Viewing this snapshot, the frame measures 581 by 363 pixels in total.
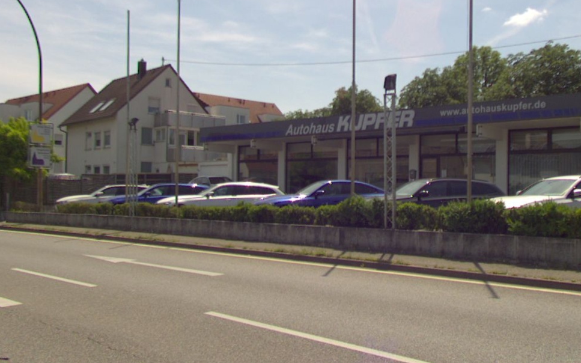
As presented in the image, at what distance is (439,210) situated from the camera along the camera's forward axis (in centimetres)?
1131

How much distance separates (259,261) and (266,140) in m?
17.5

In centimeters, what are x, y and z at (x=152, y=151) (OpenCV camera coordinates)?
(-1153, -243, 5123)

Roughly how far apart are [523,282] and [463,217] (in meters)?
2.49

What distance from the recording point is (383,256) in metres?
11.1

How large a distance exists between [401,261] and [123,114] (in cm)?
4274

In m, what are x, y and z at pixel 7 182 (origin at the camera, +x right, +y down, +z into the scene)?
(-12.79, 0.02, 27.99)

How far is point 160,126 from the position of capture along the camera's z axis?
50.3 m

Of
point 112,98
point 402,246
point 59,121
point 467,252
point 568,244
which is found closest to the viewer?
point 568,244

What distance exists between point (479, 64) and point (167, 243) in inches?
2278

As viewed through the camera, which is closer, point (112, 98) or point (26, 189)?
point (26, 189)

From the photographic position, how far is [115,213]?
23111 millimetres

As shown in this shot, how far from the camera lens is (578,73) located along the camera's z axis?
4235 cm

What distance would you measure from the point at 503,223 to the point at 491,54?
2458 inches

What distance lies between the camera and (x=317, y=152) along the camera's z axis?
30149 millimetres

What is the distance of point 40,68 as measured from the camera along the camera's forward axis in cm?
2477

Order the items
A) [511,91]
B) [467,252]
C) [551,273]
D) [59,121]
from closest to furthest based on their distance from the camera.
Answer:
[551,273] < [467,252] < [511,91] < [59,121]

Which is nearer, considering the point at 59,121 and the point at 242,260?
the point at 242,260

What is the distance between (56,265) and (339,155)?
59.7 ft

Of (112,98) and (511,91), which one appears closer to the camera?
(511,91)

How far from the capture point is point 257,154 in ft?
109

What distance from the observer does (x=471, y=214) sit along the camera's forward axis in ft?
34.7

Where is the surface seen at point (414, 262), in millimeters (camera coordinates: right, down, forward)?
(2221, 1402, 10617)
